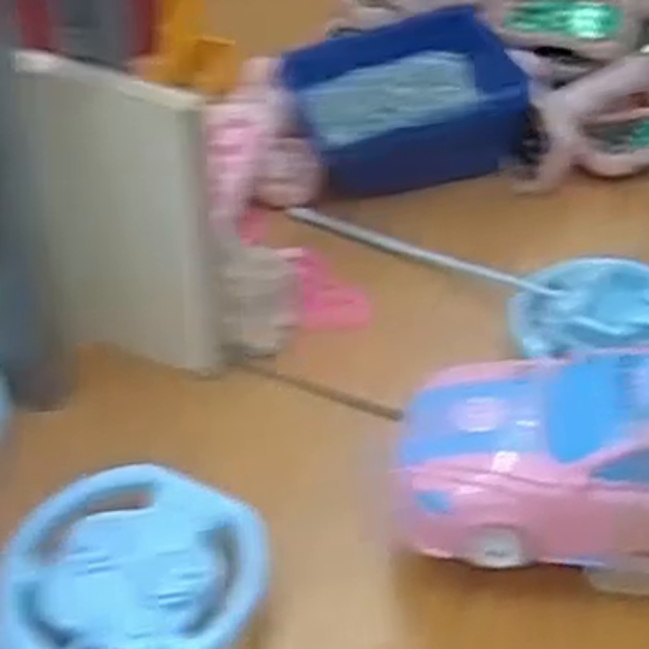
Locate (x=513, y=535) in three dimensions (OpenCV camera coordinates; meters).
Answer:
(0.076, 0.084, 0.485)

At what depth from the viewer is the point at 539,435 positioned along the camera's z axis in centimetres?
48.9

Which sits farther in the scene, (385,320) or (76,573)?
(385,320)

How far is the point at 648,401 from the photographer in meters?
0.483

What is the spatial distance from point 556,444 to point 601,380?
32mm

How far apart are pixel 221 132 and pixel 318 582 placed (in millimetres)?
290

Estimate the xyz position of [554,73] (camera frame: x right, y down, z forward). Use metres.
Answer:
(0.142, -0.155, 0.717)

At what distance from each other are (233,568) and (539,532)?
0.124m

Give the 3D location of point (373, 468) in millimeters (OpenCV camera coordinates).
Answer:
(23, 65, 555)

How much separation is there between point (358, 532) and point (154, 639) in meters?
0.101

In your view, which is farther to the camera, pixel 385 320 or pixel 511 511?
pixel 385 320

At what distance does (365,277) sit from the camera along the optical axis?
0.688 meters

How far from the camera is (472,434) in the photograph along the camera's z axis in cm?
49.7

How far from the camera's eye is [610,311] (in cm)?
60.8

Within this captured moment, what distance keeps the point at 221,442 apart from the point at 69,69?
18.4cm

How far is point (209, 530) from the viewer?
1.682ft

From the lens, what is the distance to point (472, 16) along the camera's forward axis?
2.457ft

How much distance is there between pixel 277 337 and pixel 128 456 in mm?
94

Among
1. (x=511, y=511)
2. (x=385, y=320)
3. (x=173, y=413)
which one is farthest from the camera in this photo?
(x=385, y=320)

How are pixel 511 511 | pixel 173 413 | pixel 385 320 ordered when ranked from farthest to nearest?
pixel 385 320 → pixel 173 413 → pixel 511 511

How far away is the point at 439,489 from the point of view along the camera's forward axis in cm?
49.2

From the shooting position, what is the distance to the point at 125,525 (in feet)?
1.691
